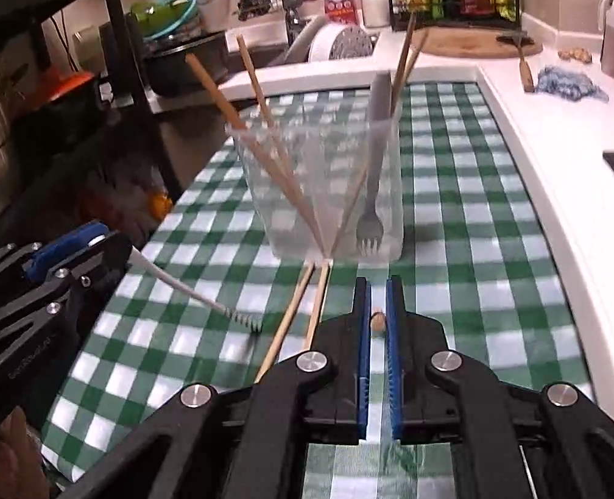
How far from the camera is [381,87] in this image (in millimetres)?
250

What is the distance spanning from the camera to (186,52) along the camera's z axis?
702 mm

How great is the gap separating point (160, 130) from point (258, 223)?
64.5 cm

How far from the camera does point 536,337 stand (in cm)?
26.0

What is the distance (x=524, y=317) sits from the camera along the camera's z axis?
0.28 metres

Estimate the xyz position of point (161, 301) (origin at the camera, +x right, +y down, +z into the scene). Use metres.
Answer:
(-0.161, 0.060, 0.390)

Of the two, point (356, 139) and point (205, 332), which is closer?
point (356, 139)

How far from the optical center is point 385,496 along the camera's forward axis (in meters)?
0.21

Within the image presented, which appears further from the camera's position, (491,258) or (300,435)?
(491,258)

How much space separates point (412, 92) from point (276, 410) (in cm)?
73.2

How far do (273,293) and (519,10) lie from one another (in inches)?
42.24

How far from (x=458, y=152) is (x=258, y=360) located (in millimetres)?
390

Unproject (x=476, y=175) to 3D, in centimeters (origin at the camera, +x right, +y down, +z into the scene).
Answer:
(21.6, -9.4, 44.0)

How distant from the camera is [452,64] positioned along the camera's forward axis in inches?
25.74

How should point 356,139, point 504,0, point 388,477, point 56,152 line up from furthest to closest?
point 504,0 > point 56,152 > point 356,139 > point 388,477

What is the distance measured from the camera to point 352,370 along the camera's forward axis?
0.274 feet

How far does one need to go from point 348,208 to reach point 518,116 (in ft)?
1.01

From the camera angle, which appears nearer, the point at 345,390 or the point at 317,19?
the point at 345,390

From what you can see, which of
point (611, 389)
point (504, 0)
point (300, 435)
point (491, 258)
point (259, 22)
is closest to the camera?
point (300, 435)

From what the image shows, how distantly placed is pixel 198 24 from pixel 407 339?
142.8cm

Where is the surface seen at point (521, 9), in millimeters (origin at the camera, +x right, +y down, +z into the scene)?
(617, -708, 804)

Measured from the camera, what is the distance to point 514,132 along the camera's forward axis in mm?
406

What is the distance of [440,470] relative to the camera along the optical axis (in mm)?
211
